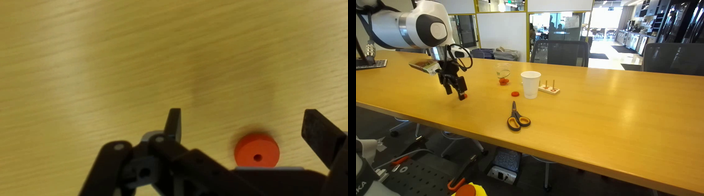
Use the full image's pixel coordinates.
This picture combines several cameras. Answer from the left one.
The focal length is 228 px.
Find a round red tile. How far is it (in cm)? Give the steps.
Pixel: (257, 149)
Endpoints: (235, 149), (279, 150)
Span in pixels = sqrt((279 - 235)^2 + (150 - 149)^2) = 44 px
Real span: about 3.6 cm
Distance = focal length * real span / span in pixels = 228 * 3.6 / 44 = 18.7 cm
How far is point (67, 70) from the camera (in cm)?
17.1
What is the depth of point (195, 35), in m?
0.165
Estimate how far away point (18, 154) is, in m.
0.195
